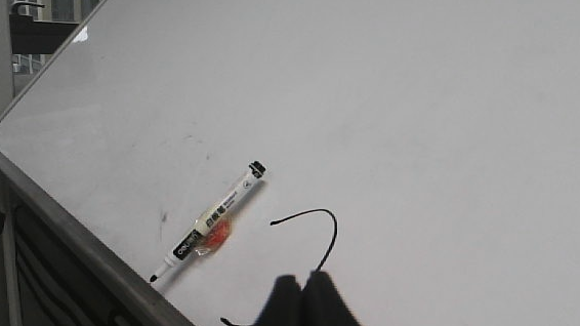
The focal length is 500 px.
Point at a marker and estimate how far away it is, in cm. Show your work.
Pixel: (205, 222)
Edges: (151, 282), (260, 164)
Apparent size = √((260 − 151)² + (282 − 164)²) = 161 px
True size ≈ 13.9 cm
Distance from the camera = focal length × true size / apparent size = 500 × 13.9 / 161 = 43.2 cm
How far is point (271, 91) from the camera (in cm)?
52.0
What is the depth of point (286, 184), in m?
0.44
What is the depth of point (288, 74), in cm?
52.0
